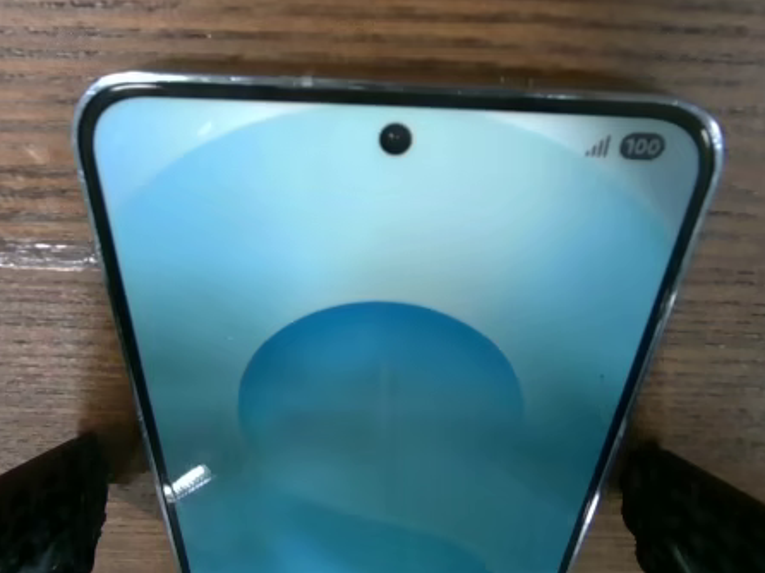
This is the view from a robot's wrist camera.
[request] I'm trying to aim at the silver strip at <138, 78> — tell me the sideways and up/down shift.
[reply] Left by 2.8 centimeters; up by 6.4 centimeters
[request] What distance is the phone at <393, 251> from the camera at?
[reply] 7.4 centimeters
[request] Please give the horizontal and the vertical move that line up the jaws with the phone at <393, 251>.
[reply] Right by 0.3 centimeters; up by 4.3 centimeters
